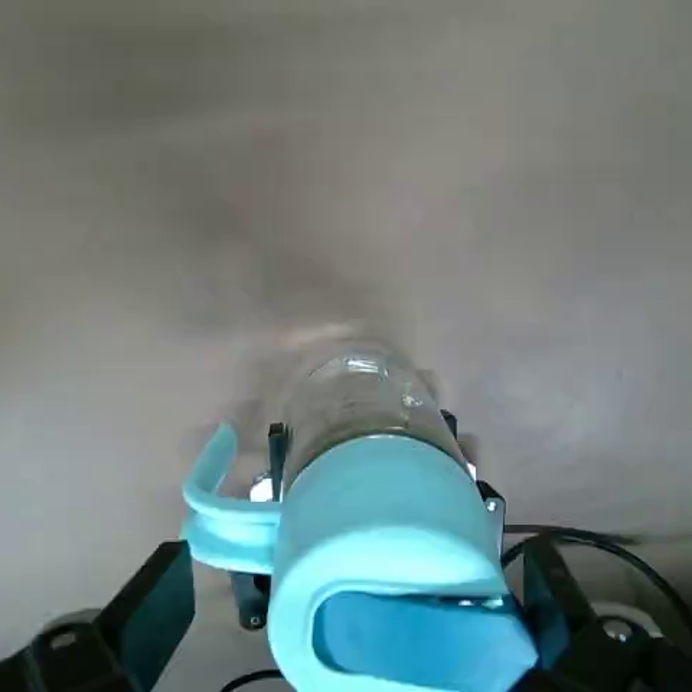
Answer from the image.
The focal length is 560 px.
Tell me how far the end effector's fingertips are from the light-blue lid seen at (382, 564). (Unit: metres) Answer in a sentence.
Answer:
Distance from the claw tips to the light-blue lid seen at (382, 564) is estimated at 0.027 m.
